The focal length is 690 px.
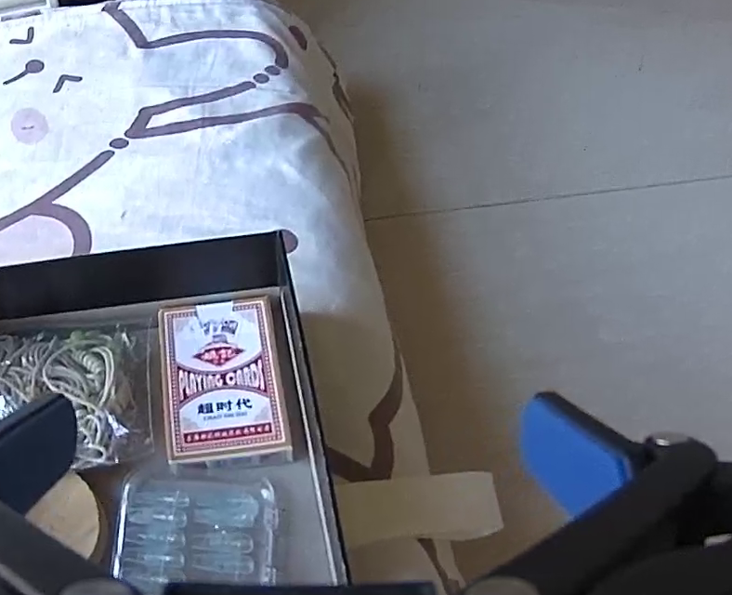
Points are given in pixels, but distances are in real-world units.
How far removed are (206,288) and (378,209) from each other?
0.326 meters

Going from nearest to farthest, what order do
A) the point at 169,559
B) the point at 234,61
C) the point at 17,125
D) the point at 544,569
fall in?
the point at 544,569 < the point at 169,559 < the point at 17,125 < the point at 234,61

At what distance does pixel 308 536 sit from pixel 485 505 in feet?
0.337

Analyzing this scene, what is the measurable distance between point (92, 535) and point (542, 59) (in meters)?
0.749

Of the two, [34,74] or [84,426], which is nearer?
[84,426]

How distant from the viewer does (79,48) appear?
1.689 ft

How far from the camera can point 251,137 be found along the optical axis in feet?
1.506

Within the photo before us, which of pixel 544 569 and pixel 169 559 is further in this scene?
pixel 169 559

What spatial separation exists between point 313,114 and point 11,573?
468mm

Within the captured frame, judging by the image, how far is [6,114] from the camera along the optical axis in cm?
46.9

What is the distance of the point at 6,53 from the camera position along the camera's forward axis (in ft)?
1.669

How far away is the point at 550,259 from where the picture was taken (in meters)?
0.629

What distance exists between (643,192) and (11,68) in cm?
62.4

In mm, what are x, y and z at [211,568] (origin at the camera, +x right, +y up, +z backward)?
(-66, -122, -287)

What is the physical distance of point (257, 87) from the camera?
49.2 centimetres

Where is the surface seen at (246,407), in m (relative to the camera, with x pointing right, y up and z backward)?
(-0.056, -0.053, -0.326)

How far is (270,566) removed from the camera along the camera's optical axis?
291 millimetres

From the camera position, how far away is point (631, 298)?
1.993 feet

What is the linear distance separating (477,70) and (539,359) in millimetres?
392

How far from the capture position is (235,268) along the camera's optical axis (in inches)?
13.74

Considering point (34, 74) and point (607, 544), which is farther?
point (34, 74)

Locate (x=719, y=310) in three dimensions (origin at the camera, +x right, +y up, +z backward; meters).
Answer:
(0.340, -0.020, -0.604)

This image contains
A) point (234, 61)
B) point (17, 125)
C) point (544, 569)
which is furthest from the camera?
point (234, 61)
